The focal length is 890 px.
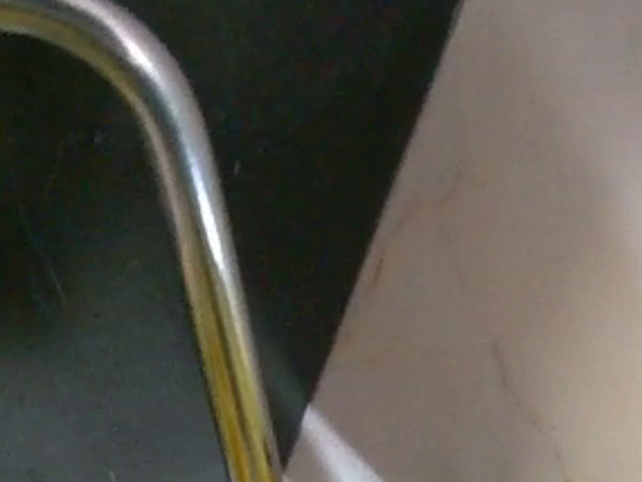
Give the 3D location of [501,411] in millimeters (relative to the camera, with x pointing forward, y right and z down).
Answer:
(93, 19, 18)

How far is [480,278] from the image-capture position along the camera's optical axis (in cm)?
9.2

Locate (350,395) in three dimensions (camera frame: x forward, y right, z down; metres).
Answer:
(0.114, 0.004, 0.020)

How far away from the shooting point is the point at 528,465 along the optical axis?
0.091 metres

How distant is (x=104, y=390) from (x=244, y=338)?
0.036m

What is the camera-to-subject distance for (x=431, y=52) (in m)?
0.091

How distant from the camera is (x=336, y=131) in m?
0.095

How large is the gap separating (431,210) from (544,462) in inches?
1.16

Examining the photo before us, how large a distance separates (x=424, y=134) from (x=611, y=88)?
24 mm

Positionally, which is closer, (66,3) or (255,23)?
(66,3)

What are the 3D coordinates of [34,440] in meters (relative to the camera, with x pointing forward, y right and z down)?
(0.100, -0.032, 0.022)

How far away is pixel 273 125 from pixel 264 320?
0.088 ft

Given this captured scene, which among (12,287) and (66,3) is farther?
(12,287)

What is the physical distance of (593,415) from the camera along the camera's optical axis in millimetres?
83

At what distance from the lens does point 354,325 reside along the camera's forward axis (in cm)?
11.1

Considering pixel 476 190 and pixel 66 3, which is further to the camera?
pixel 476 190

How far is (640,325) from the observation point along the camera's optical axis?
3.03 inches

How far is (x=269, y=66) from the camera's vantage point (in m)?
0.089

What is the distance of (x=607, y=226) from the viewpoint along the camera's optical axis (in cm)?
7.8

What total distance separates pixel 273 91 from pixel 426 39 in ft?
0.053
